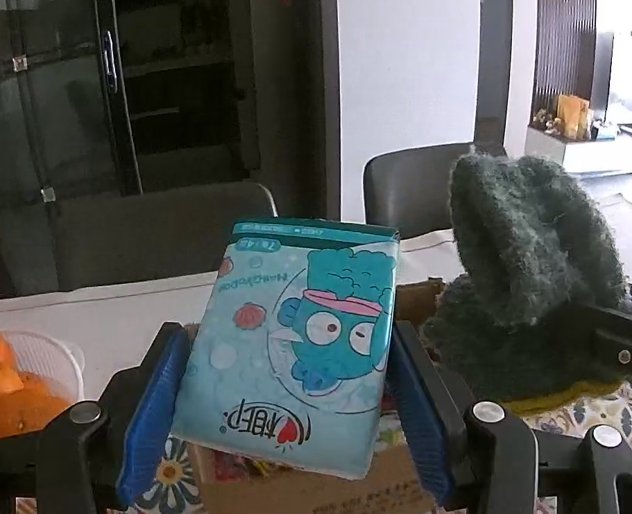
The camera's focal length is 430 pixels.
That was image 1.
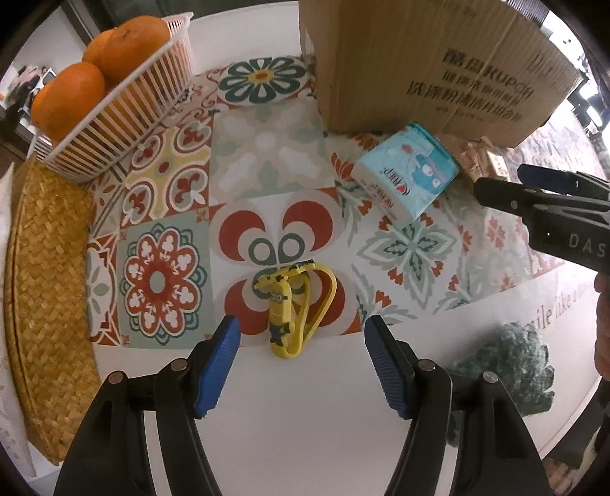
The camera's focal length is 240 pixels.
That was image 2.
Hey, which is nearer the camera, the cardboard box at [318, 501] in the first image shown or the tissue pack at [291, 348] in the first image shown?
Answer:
the tissue pack
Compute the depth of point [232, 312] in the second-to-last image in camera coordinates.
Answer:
approx. 112 millimetres
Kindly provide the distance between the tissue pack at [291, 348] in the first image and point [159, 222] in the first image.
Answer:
approx. 578 millimetres
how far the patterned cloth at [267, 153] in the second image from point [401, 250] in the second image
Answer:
approx. 123 millimetres
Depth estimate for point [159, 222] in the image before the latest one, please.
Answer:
approx. 628 millimetres
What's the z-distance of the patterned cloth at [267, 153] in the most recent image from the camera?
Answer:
approx. 167 millimetres
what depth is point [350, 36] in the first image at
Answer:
approx. 1292 millimetres
